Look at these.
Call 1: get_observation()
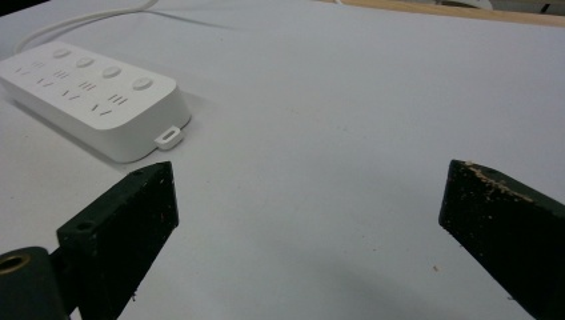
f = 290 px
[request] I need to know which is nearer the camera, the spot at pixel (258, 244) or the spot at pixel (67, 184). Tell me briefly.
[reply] The spot at pixel (258, 244) is closest.
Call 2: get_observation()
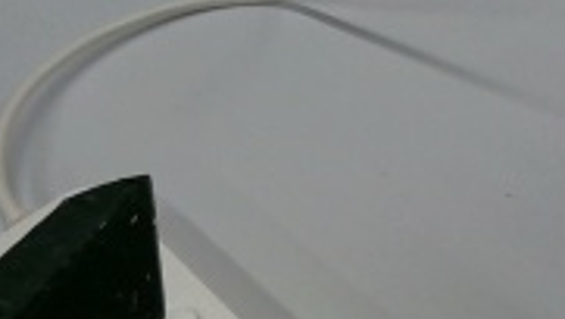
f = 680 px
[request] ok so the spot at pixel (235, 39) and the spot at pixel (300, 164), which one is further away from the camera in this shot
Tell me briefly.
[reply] I think the spot at pixel (235, 39).
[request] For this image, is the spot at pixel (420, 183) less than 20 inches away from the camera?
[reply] Yes
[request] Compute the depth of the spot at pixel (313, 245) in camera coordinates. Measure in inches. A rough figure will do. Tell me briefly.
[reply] 11 inches, roughly.
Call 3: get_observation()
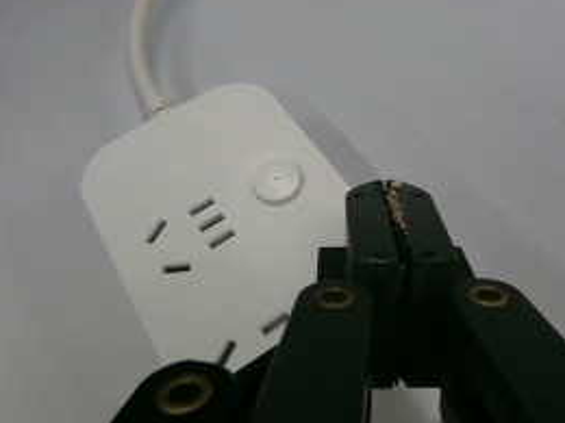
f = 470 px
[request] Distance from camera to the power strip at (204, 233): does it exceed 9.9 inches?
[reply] No
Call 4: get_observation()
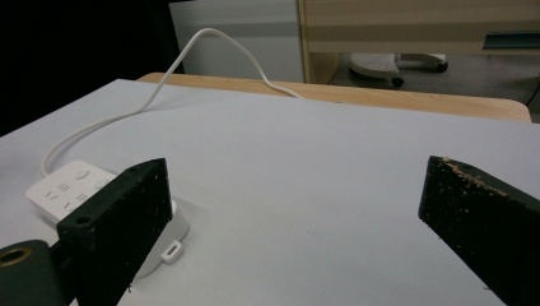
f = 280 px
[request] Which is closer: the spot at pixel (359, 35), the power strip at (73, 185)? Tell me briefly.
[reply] The power strip at (73, 185) is nearer.
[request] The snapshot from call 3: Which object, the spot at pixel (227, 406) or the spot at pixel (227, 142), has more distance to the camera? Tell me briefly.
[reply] That's the spot at pixel (227, 142).
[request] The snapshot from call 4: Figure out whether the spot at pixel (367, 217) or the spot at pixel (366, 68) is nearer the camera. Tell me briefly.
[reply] Looks like the spot at pixel (367, 217).
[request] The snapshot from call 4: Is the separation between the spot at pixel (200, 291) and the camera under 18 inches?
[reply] Yes
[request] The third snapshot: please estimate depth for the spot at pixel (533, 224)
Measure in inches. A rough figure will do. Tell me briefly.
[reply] That's 6 inches.
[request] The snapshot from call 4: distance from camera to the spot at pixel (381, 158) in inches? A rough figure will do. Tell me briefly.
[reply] Roughly 12 inches.
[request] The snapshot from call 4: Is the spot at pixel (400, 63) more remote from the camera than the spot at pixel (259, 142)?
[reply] Yes
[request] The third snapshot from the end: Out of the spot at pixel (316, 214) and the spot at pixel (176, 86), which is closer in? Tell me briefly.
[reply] The spot at pixel (316, 214) is nearer.
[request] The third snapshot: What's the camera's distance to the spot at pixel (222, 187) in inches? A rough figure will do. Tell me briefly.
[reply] 6 inches from the camera.
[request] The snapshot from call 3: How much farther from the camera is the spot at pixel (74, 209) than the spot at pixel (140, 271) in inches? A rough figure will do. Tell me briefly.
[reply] Something like 2 inches.
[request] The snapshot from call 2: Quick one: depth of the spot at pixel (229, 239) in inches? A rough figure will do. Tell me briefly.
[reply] Close to 11 inches.
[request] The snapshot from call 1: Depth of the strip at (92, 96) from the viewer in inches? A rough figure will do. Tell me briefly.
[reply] Close to 8 inches.
